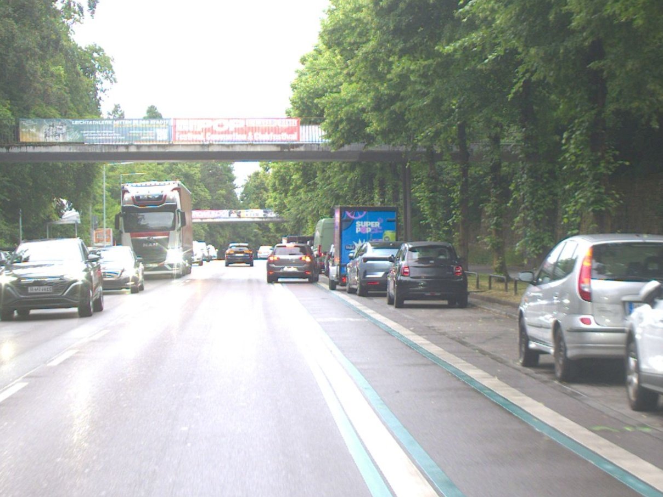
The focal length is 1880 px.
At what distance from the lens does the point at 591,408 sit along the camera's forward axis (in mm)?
17575

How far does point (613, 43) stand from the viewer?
36991mm

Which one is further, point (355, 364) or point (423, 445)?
point (355, 364)

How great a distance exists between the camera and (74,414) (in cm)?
1650

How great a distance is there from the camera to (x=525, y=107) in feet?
144

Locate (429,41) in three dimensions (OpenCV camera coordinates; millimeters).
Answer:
(2288, -4799, 44169)

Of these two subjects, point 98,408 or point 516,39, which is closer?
point 98,408

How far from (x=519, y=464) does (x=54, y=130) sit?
62421 millimetres

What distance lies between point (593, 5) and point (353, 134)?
35116mm

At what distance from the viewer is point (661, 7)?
3076 cm

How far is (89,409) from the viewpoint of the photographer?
55.8 ft

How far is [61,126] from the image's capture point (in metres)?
73.9

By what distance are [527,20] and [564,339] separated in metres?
17.9

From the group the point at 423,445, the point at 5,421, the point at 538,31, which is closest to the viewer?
the point at 423,445

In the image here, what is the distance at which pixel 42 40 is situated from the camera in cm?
6734

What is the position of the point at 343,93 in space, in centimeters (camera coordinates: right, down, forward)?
(44, -569, 6949)

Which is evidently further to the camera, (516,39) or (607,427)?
(516,39)

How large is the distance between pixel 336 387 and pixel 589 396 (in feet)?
8.53

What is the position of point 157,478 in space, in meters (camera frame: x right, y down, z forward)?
(-1.13, 1.48, 12.13)

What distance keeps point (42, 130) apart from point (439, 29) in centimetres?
3148

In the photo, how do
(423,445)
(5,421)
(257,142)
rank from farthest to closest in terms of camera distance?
1. (257,142)
2. (5,421)
3. (423,445)

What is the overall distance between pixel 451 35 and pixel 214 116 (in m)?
29.6

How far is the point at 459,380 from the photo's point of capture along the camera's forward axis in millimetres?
20499
